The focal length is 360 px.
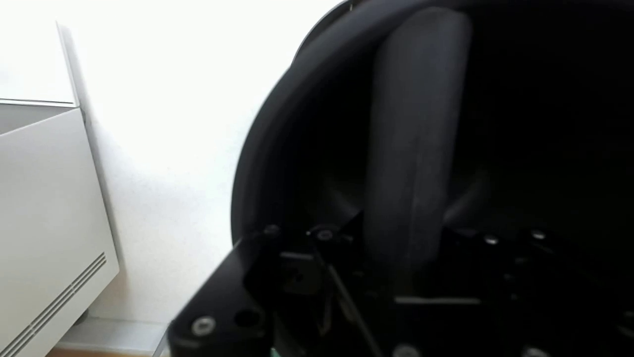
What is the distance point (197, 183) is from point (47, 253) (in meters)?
0.17

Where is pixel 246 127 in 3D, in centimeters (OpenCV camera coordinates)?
(-8.8, -6.4, 44.0)

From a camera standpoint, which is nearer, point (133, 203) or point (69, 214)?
point (69, 214)

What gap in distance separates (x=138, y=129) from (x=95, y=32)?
0.376ft

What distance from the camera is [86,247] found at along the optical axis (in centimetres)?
45.7

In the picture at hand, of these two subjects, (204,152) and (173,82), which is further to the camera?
(204,152)

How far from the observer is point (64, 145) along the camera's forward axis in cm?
40.9

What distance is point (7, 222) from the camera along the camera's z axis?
0.35 metres

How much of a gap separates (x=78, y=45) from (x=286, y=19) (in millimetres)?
241

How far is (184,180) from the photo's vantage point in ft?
1.56

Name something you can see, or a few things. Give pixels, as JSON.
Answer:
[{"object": "dark bar", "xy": [421, 123]}]

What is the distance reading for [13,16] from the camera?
0.39 meters

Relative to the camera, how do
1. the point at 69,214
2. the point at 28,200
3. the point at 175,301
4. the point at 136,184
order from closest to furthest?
the point at 28,200 → the point at 69,214 → the point at 136,184 → the point at 175,301

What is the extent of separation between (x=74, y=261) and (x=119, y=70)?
0.23 meters

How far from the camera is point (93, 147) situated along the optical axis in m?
0.46

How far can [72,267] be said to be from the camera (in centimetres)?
43.5

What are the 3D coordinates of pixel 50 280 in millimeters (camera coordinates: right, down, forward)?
(-299, 112, 405)

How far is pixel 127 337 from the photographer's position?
563 mm
